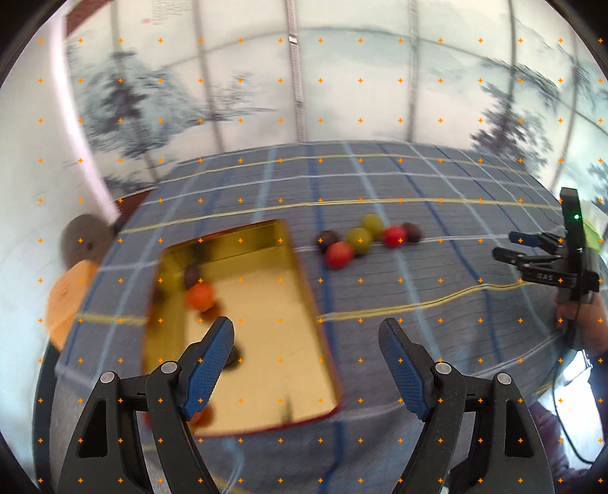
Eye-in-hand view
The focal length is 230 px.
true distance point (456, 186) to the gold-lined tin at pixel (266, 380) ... 53.5 cm
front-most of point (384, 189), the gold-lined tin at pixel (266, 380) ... the gold-lined tin at pixel (266, 380)
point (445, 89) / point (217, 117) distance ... 110.3 cm
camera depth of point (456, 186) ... 43.8 cm
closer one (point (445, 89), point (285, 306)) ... point (285, 306)
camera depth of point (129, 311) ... 26.8 cm
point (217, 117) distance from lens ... 98.6 cm
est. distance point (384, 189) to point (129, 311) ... 49.4 cm
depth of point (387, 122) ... 86.5 cm
